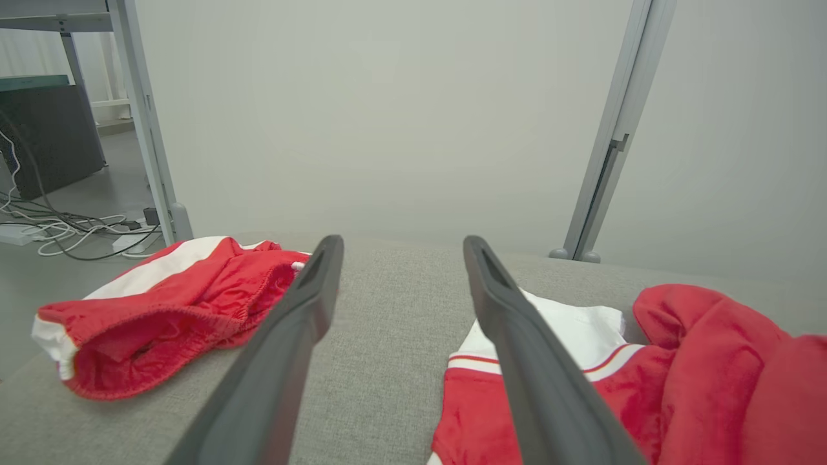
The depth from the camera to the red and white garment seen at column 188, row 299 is 25.4 cm.
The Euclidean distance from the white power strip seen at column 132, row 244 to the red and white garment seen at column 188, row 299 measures 111.6 cm.
